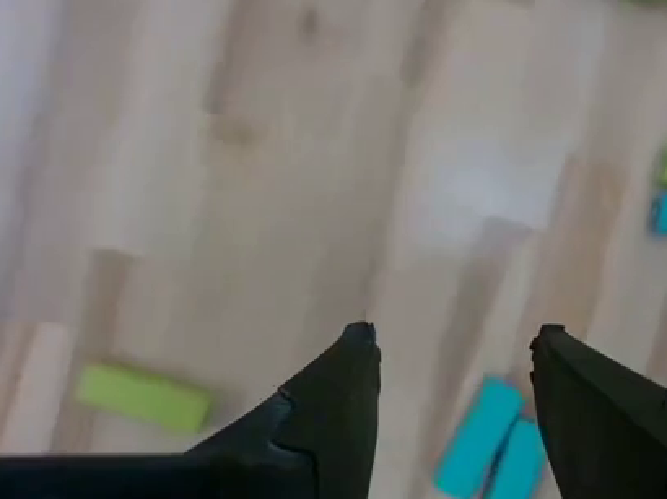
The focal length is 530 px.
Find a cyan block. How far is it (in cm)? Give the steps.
Location: (493, 413)
Endpoints: (449, 495), (506, 386)
Size in the image = √((506 - 449)² + (495 - 386)²) = 123 px
Physical size ≈ 7.7 cm
Depth = focal length × physical size / size in the image = 530 × 7.7 / 123 = 33.2 cm
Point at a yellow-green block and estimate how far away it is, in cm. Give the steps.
Location: (139, 395)
Endpoints: (82, 377), (206, 416)
Size in the image = √((206 - 82)² + (416 - 377)²) = 130 px
Physical size ≈ 8.0 cm
Depth = focal length × physical size / size in the image = 530 × 8.0 / 130 = 32.6 cm
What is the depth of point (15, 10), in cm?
30.8
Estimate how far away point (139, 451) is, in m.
0.326
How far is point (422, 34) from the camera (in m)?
0.319
